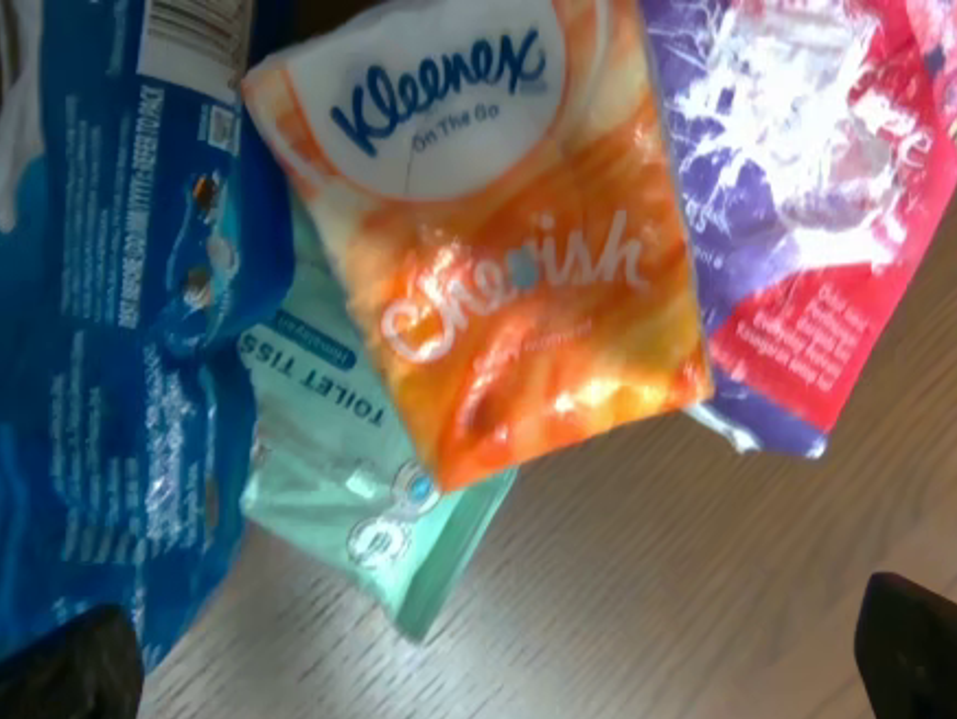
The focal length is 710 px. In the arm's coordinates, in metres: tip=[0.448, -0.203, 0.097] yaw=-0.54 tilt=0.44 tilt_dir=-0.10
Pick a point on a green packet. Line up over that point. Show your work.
Green packet: pixel (342, 494)
Spot straight below the gripper: (353, 472)
Error right in the picture ≈ -0.002 m
Error up in the picture ≈ -0.006 m
Picture right, in the arm's axes = (cos(yaw), sin(yaw)) = (cos(-0.54), sin(-0.54)) = (0.858, -0.514)
Picture up, in the arm's axes = (-sin(yaw), cos(yaw)) = (0.514, 0.858)
Move = error right × picture right + error up × picture up = -0.002 × (0.858, -0.514) + (-0.006) × (0.514, 0.858) = (-0.005, -0.004) m
Target = tip + move = (0.448, -0.203) + (-0.005, -0.004) = (0.443, -0.207) m
Length of the move = √((-0.005)² + (-0.004)²) = 0.006 m
Lined up already (within 0.02 m)? 0.006 < 0.02, so yes
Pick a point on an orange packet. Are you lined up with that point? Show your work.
Orange packet: pixel (458, 123)
Spot straight below the gripper: (353, 472)
Error right in the picture ≈ 0.009 m
Error up in the picture ≈ 0.070 m
Picture right, in the arm's axes = (cos(yaw), sin(yaw)) = (cos(-0.54), sin(-0.54)) = (0.858, -0.514)
Picture up, in the arm's axes = (-sin(yaw), cos(yaw)) = (0.514, 0.858)
Move = error right × picture right + error up × picture up = 0.009 × (0.858, -0.514) + 0.070 × (0.514, 0.858) = (0.044, 0.055) m
Target = tip + move = (0.448, -0.203) + (0.044, 0.055) = (0.492, -0.148) m
Length of the move = √(0.044² + 0.055²) = 0.070 m
Lined up (within 0.02 m)? 0.070 ≥ 0.02, so no
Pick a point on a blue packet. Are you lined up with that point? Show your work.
Blue packet: pixel (119, 259)
Spot straight below the gripper: (353, 472)
Error right in the picture ≈ -0.041 m
Error up in the picture ≈ 0.049 m
Picture right, in the arm's axes = (cos(yaw), sin(yaw)) = (cos(-0.54), sin(-0.54)) = (0.858, -0.514)
Picture up, in the arm's axes = (-sin(yaw), cos(yaw)) = (0.514, 0.858)
Move = error right × picture right + error up × picture up = -0.041 × (0.858, -0.514) + 0.049 × (0.514, 0.858) = (-0.010, 0.063) m
Target = tip + move = (0.448, -0.203) + (-0.010, 0.063) = (0.438, -0.140) m
Length of the move = √((-0.010)² + 0.063²) = 0.064 m
Lined up (within 0.02 m)? 0.064 ≥ 0.02, so no
